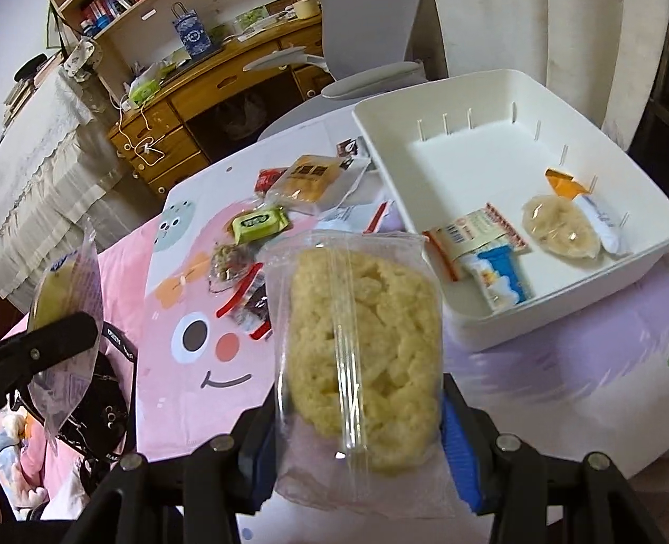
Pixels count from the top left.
The distance from the camera to the point at (322, 181) is 369 millimetres.
The distance from the camera to the point at (401, 242) is 117 millimetres.
The point at (618, 452) appears at a camera distance of 156 millimetres.
The point at (303, 207) has a depth from the camera of 389 millimetres.
